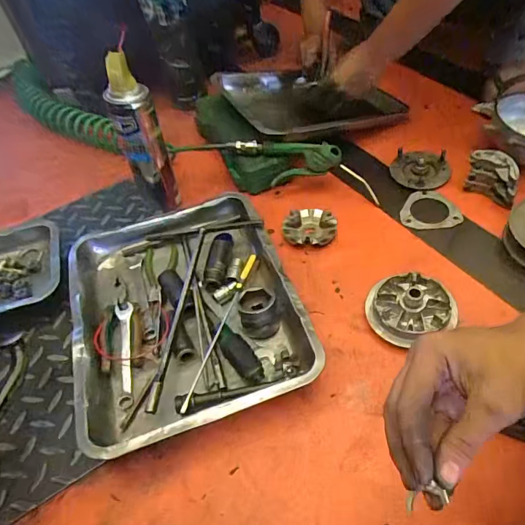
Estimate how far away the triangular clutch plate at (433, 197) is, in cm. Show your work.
Opposite edges: (399, 216), (463, 216)
True size parallel to the image plane ~ 11.0 cm
Apparent size = 463 - 399 = 64 px
Focal length ~ 420 px
Distance = focal length * true size / apparent size = 420 * 11.0 / 64 = 72.2 cm
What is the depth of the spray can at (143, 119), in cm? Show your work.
Opposite edges: (120, 29), (175, 210)
True size parallel to the image plane ~ 29.5 cm
Apparent size = sqrt((175 - 120)**2 + (210 - 29)**2) = 189 px
Distance = focal length * true size / apparent size = 420 * 29.5 / 189 = 65.6 cm
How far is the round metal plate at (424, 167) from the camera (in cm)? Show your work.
Opposite edges: (389, 169), (451, 169)
True size parallel to the image plane ~ 11.3 cm
Apparent size = 451 - 389 = 62 px
Distance = focal length * true size / apparent size = 420 * 11.3 / 62 = 76.5 cm
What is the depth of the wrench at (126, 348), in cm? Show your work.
Opposite edges: (124, 301), (124, 409)
True size parallel to the image plane ~ 14.2 cm
Apparent size = 409 - 301 = 108 px
Distance = focal length * true size / apparent size = 420 * 14.2 / 108 = 55.2 cm
